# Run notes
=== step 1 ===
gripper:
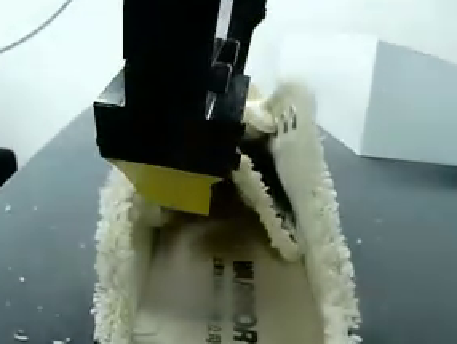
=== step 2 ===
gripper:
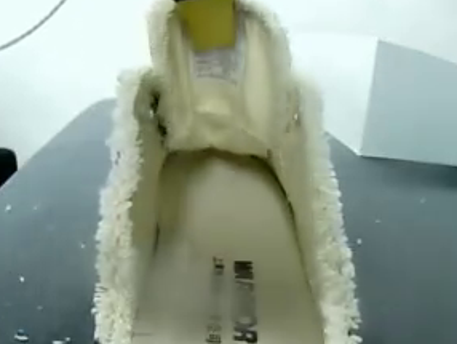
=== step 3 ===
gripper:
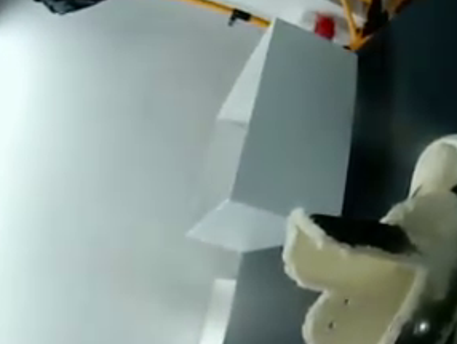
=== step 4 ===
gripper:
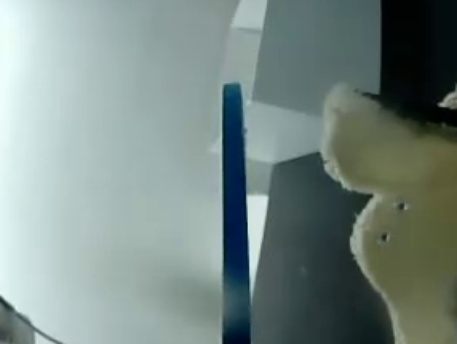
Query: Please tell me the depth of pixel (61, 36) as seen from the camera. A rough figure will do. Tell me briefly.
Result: Somewhere near 1.45 m.
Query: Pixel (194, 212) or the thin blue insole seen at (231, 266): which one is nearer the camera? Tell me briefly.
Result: The thin blue insole seen at (231, 266) is closer.
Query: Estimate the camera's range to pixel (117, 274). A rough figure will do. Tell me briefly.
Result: Around 1.42 m.
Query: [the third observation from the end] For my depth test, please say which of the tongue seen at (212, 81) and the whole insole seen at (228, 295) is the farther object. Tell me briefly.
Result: Probably the tongue.
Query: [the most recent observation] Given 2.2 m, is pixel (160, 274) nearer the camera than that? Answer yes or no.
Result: yes
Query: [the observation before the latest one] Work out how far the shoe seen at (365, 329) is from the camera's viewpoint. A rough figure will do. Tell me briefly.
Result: The shoe seen at (365, 329) sits about 0.18 m away.
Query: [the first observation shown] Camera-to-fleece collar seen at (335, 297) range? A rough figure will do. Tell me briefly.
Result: That's 0.09 m.
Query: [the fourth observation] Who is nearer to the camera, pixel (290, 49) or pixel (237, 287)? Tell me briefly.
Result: Pixel (237, 287) is closest.
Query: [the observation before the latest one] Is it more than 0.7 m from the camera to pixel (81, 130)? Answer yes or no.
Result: yes
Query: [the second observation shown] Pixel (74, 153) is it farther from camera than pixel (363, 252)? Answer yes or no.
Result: yes
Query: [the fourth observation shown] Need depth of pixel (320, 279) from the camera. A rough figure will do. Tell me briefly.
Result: It's roughly 0.40 m from the lens.
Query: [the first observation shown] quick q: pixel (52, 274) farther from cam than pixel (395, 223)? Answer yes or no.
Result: no
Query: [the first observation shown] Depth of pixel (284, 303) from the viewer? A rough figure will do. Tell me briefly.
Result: 0.12 m from the camera.
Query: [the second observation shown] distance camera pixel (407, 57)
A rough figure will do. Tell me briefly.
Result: About 0.33 m.
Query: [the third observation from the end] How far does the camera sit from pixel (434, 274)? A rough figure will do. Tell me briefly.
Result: Close to 0.18 m.
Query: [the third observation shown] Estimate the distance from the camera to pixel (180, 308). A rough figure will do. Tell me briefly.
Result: Somewhere near 1.43 m.
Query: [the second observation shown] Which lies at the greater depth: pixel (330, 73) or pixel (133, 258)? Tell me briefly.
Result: Pixel (330, 73) is the farther one.
